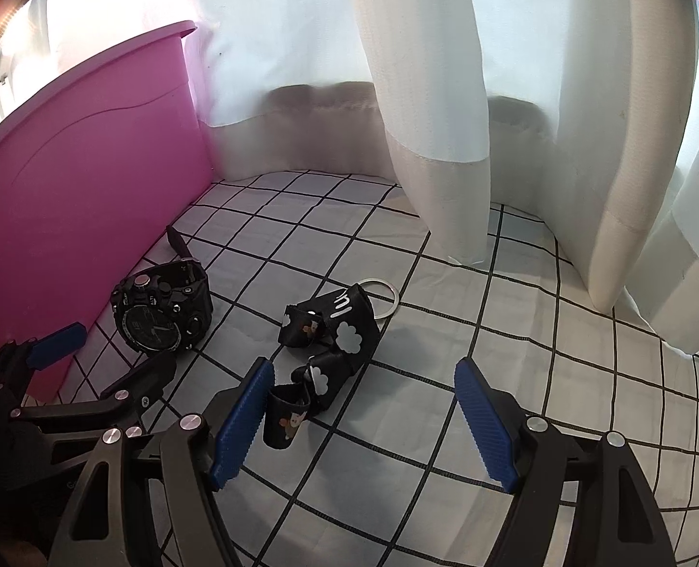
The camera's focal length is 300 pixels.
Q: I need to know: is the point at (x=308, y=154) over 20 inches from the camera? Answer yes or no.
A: no
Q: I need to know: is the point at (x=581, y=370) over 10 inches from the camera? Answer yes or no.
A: no
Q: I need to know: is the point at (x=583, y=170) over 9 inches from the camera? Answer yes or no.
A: no
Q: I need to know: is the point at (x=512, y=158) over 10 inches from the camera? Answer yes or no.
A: no
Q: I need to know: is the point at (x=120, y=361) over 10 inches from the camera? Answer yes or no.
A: no
